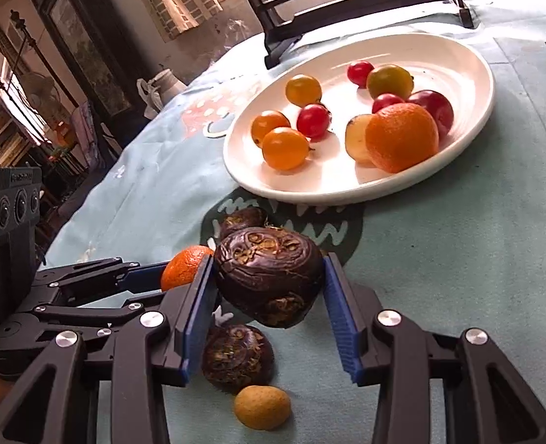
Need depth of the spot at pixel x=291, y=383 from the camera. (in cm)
About 14.8 cm from the camera.
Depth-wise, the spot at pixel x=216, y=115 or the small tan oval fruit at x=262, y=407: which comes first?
The small tan oval fruit at x=262, y=407 is nearer the lens.
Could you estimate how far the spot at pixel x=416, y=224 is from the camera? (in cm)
16.4 cm from the camera.
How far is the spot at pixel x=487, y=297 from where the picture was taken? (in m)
0.116 m from the camera.
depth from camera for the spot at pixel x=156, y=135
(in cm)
I'd say 47.9 cm.
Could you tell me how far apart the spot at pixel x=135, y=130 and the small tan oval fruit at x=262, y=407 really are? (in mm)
Close to 1891 mm.
